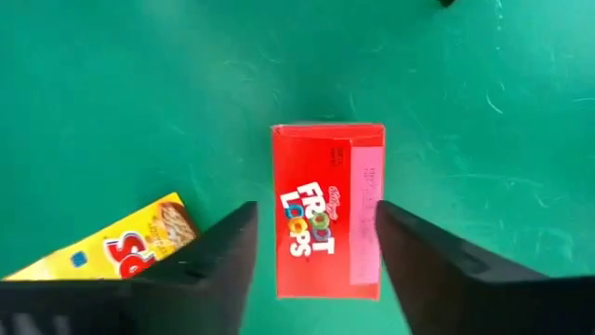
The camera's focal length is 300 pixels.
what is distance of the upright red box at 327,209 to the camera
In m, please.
Approx. 0.116 m
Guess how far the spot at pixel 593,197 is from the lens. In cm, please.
Approx. 22.5 cm
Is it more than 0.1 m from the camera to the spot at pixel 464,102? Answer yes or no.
Yes
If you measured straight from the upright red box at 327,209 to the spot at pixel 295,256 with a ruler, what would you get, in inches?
Approx. 0.9 in
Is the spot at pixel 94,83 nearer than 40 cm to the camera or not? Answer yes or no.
Yes
